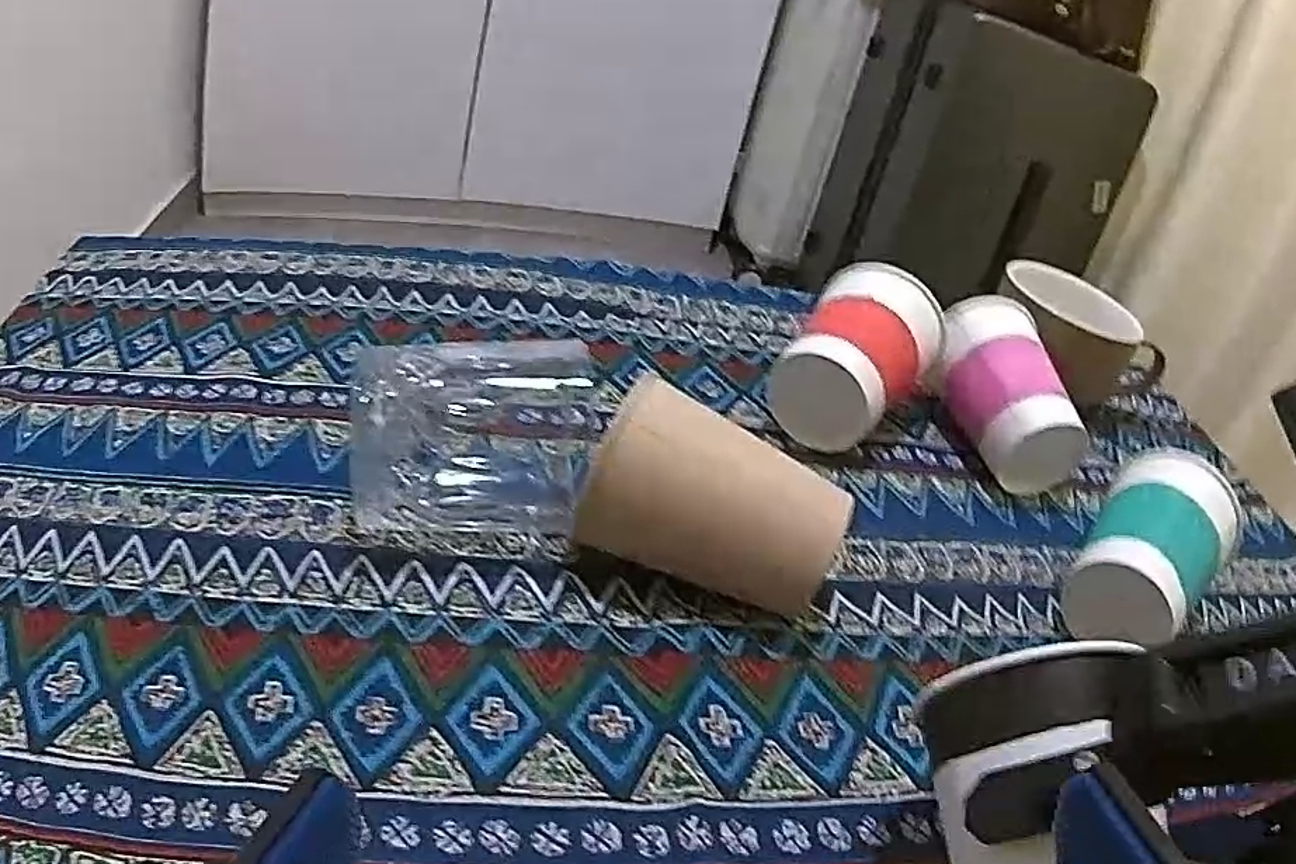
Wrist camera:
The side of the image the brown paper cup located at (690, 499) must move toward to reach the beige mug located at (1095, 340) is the right.
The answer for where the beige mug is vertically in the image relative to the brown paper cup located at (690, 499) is up.
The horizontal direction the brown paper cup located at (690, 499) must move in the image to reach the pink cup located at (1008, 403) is right.
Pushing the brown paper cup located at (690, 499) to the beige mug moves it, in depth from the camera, farther
